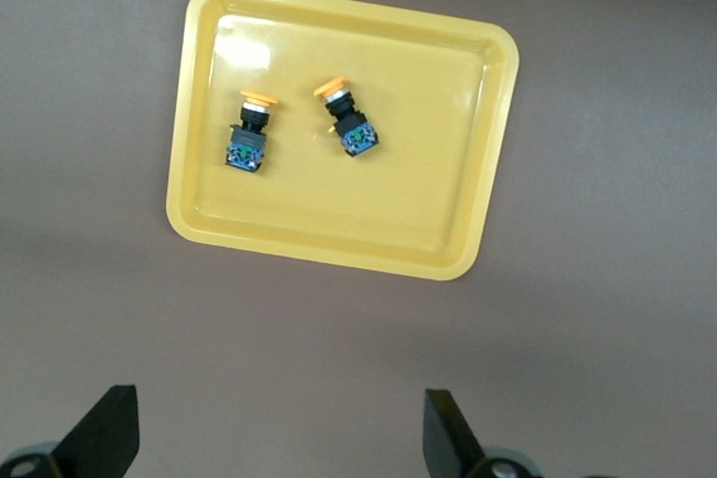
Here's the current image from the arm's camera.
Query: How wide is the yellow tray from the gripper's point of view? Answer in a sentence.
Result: My estimate is 33.5 cm.
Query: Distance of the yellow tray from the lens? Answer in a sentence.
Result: It's roughly 53.7 cm from the lens.
